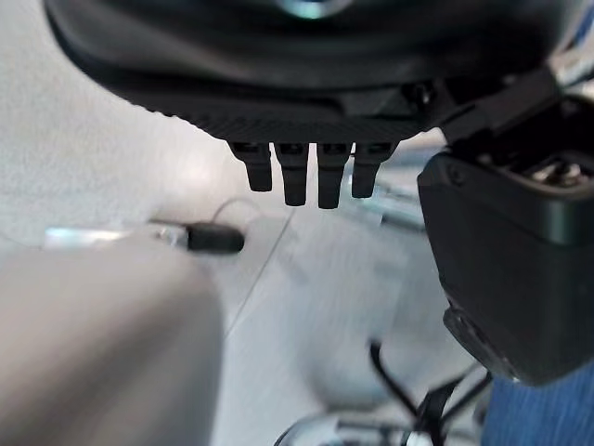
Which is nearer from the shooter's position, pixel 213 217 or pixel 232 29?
pixel 232 29

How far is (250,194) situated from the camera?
0.561 m

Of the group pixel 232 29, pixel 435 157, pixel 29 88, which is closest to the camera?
pixel 232 29

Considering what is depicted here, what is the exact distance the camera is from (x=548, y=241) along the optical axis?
0.176 ft

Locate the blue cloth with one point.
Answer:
(548, 413)

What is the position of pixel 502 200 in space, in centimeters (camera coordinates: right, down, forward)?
(3.9, -0.7, 5.8)

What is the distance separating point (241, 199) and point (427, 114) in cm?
52.0

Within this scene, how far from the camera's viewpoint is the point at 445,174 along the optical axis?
2.69 inches

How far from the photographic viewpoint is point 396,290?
0.676m

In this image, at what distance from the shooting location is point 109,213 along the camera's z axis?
0.539 meters

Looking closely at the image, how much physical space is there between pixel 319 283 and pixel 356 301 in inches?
3.98

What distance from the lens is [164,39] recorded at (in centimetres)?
4.6

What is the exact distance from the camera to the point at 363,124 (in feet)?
0.231

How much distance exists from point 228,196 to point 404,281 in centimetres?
44.9

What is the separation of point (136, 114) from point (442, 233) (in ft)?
2.051

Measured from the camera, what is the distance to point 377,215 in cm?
64.0

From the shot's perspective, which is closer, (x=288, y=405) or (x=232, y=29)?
(x=232, y=29)

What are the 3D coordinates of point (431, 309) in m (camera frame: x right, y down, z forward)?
(0.294, 0.190, 0.700)
